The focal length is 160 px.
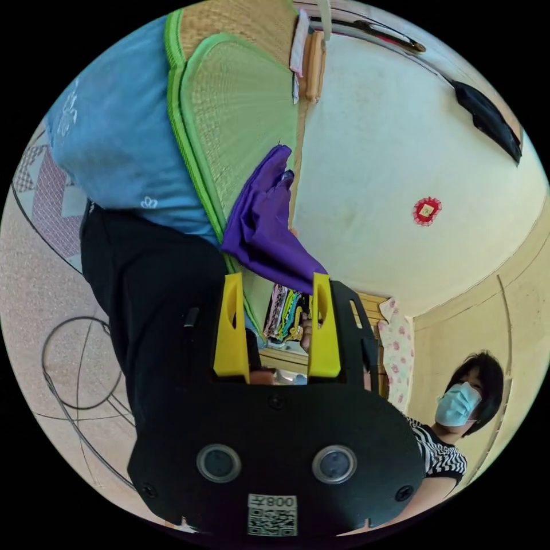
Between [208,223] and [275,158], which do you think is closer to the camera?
[208,223]

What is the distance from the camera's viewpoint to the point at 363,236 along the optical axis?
1919 millimetres

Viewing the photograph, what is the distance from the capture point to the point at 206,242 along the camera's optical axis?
1.008 feet

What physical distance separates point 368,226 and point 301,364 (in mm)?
2443

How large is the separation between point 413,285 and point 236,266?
3205mm

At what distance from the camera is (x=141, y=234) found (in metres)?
0.23

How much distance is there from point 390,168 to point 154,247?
1.88 metres

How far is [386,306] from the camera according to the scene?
9.165 ft

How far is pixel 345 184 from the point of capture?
4.693ft

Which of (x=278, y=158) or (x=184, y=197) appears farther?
(x=278, y=158)

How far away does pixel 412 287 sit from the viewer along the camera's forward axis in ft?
7.70

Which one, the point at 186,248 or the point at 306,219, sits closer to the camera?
the point at 186,248

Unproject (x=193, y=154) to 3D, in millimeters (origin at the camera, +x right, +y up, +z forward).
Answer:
(-113, 171, 163)

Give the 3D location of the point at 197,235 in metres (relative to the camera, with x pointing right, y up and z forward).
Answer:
(-0.161, 0.091, 0.300)

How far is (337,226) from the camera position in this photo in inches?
76.05

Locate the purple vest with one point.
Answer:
[264,224]

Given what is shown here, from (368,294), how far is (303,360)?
1841 mm

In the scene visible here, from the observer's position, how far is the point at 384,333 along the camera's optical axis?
2556mm
